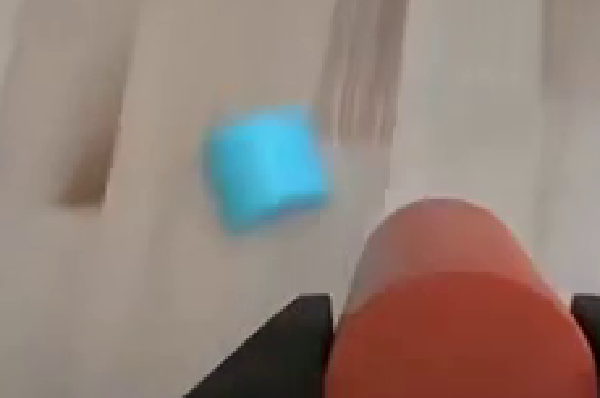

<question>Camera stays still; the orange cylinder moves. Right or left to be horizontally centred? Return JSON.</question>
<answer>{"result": "left"}</answer>
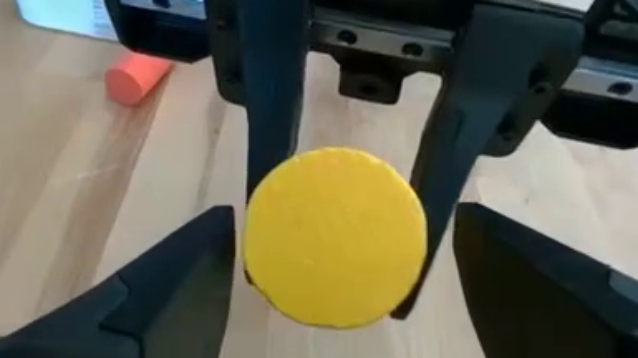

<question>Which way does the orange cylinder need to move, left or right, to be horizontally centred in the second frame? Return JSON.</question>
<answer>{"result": "right"}</answer>
